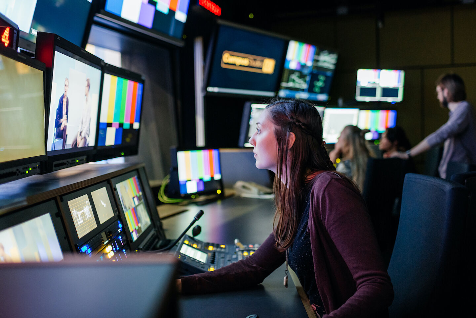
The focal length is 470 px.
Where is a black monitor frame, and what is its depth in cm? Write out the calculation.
Location: (48, 59)
Edge pixels: (59, 35), (70, 165)
Span in pixels = √((70 - 59)² + (165 - 35)²) = 130 px
True span ≈ 34.3 cm
Depth = focal length × true span / span in pixels = 470 × 34.3 / 130 = 124.0 cm
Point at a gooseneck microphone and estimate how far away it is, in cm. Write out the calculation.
Location: (183, 233)
Edge pixels: (154, 251), (203, 212)
Span in pixels = √((203 - 154)² + (251 - 212)²) = 63 px
True span ≈ 20.0 cm
Depth = focal length × true span / span in pixels = 470 × 20.0 / 63 = 149.2 cm
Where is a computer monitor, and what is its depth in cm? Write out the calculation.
Location: (70, 99)
Edge pixels: (65, 39), (73, 164)
Span in pixels = √((73 - 65)² + (164 - 39)²) = 125 px
True span ≈ 34.7 cm
Depth = focal length × true span / span in pixels = 470 × 34.7 / 125 = 130.5 cm
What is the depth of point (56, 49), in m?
1.211
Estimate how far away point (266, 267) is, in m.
1.306
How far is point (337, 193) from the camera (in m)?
1.109
